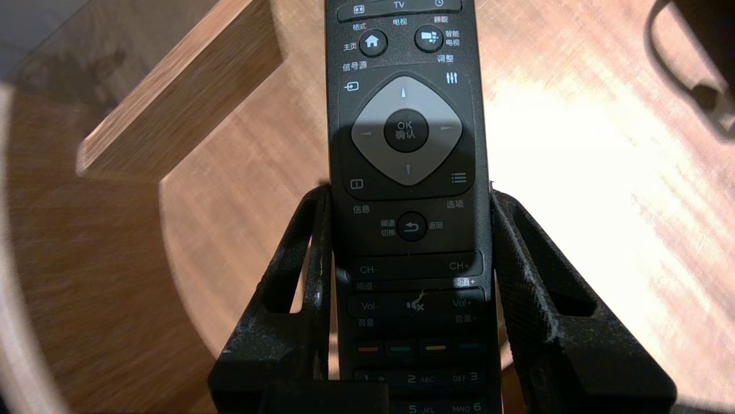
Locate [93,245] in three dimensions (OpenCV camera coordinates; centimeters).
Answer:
(-15.8, 2.1, 20.8)

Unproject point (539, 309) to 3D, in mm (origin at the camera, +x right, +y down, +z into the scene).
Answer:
(29, 17, 63)

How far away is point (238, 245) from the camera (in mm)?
252

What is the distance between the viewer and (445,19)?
0.09 m

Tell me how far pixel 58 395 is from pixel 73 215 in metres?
0.09

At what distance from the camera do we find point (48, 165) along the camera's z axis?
0.19 metres

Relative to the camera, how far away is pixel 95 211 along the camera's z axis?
21.4 centimetres

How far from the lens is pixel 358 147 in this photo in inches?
3.52

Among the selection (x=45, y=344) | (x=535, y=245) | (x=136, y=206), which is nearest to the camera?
(x=535, y=245)

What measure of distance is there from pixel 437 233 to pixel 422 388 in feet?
0.12

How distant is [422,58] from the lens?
8.9 centimetres

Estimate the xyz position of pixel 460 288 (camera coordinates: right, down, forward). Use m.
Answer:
(0.021, 0.019, 0.087)

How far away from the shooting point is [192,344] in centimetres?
24.4

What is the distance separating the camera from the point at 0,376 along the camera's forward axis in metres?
0.15

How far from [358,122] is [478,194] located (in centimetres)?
3.3

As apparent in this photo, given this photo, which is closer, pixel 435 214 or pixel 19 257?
pixel 435 214

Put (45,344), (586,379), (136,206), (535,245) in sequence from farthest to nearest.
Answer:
(136,206) > (45,344) > (535,245) > (586,379)

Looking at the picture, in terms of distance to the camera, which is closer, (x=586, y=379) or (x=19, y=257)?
(x=586, y=379)

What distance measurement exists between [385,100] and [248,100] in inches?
7.30

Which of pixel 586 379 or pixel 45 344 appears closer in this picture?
pixel 586 379

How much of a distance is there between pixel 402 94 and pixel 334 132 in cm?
1.9

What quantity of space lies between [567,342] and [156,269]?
10.13 inches

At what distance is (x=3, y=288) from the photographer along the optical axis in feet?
0.53
